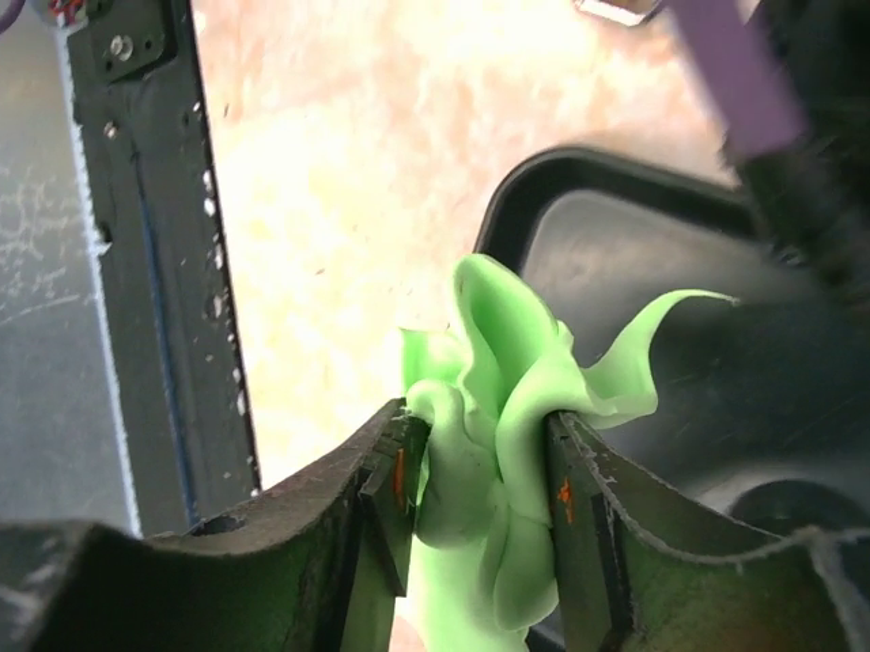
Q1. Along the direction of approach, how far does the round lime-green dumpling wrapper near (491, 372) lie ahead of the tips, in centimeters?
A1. 0.7cm

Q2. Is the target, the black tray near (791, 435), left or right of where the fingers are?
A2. right

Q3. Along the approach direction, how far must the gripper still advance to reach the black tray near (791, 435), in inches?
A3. 1.6in

